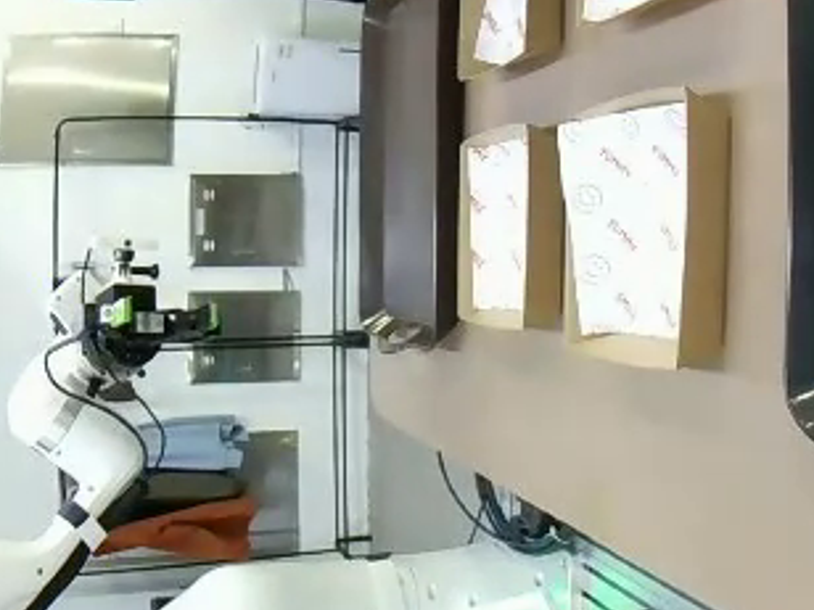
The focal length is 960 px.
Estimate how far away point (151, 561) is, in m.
3.831
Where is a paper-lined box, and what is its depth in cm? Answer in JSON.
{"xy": [646, 159], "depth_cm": 50.4}
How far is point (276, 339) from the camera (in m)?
4.036
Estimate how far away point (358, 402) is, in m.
4.209
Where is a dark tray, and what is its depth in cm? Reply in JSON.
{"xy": [395, 67], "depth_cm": 97.8}
